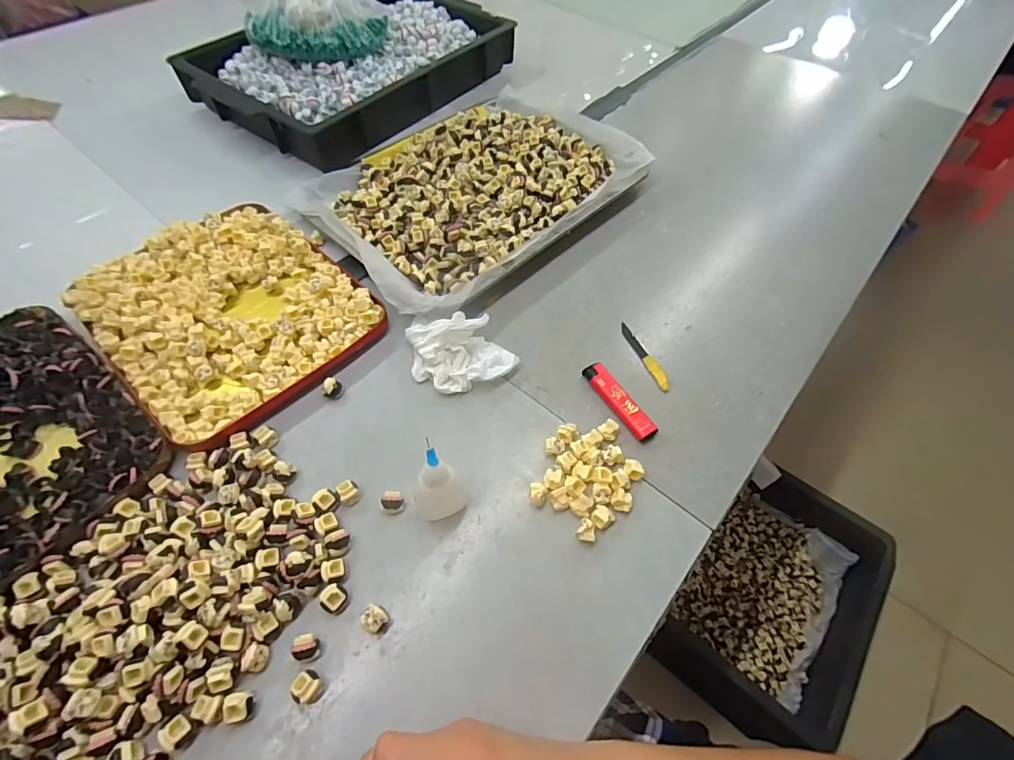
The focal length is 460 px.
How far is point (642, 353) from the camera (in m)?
0.424
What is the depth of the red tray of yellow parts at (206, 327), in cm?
42.3
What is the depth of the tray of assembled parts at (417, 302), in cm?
53.2
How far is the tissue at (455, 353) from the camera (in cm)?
40.4
